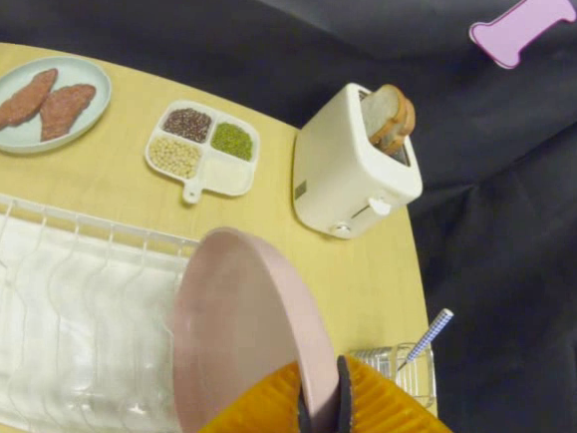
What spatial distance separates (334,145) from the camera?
43.8 cm

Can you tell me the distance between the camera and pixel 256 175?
51.7cm

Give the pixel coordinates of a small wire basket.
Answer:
[410, 374]

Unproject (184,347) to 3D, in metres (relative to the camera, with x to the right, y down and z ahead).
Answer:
(-0.099, 0.136, 0.263)

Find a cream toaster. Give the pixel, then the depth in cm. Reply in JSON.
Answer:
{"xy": [352, 168], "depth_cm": 38.4}

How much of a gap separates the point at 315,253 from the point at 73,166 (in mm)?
388

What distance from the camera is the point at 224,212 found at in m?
0.446

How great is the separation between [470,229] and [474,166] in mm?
227

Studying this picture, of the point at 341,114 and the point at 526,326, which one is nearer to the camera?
the point at 341,114

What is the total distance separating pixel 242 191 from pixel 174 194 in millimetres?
102

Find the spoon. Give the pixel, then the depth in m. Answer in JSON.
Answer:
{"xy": [430, 334], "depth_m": 0.307}

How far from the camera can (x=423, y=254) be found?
1.004 metres

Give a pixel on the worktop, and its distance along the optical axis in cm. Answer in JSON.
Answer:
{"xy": [120, 168], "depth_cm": 38.9}

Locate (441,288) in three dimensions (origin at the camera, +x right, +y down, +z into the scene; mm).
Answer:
(478, 258, 903)

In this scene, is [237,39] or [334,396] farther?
[237,39]

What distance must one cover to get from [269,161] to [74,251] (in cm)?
36.4

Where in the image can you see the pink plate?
[237,327]

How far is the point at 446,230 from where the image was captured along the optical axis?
0.947 m

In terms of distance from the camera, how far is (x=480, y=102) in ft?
2.034

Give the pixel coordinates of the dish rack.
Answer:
[18,336]

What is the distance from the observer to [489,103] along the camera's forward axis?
0.617m

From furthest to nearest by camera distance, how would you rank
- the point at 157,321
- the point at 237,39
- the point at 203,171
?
1. the point at 237,39
2. the point at 203,171
3. the point at 157,321

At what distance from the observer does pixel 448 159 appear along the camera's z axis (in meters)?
0.803
